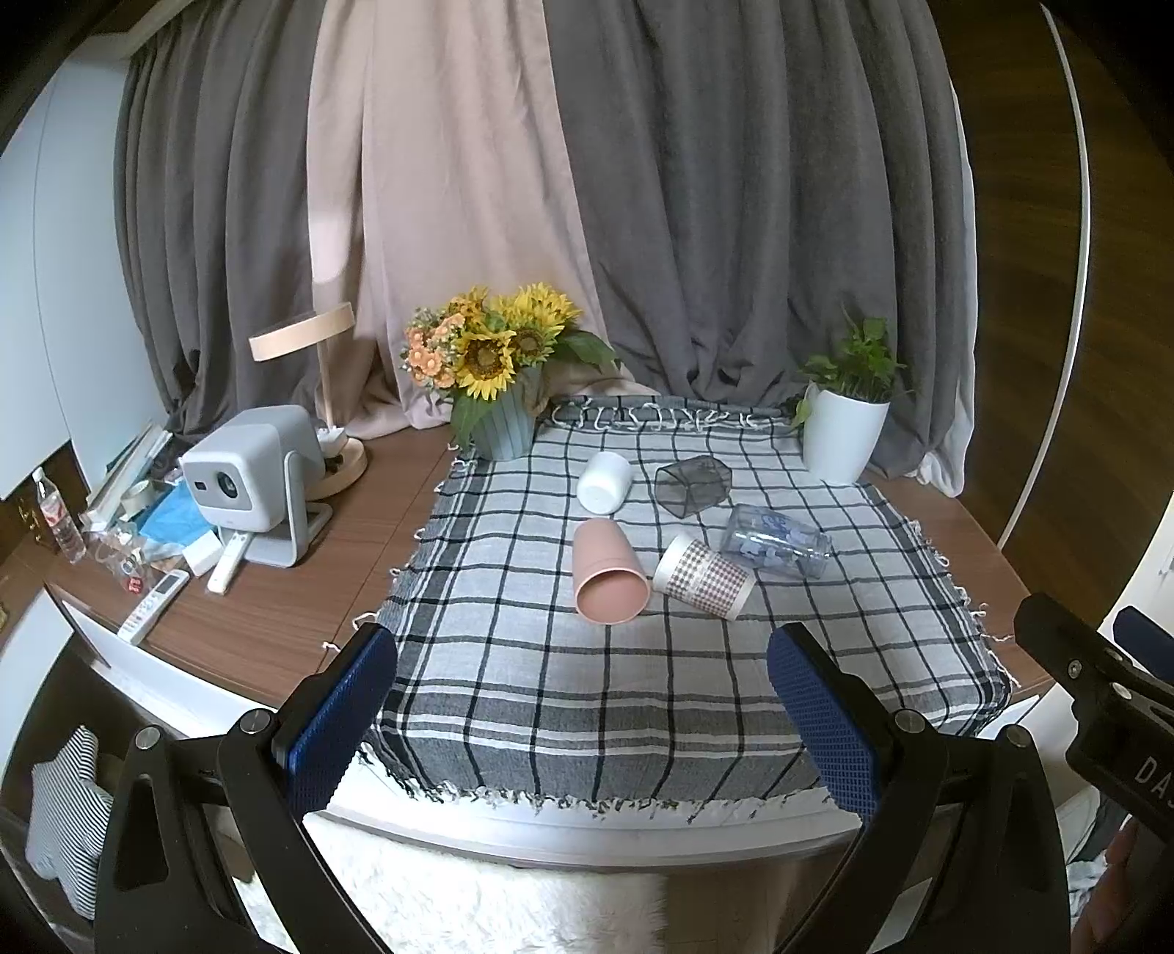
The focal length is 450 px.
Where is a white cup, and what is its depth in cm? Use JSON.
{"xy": [604, 480], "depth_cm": 57.8}
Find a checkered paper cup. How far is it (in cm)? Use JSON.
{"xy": [704, 576], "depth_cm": 43.1}
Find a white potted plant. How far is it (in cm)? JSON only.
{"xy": [843, 432], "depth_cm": 60.3}
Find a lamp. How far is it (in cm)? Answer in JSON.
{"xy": [306, 330], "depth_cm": 51.2}
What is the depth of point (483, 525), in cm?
58.8
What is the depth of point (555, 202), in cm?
62.7
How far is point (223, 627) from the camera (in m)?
0.42
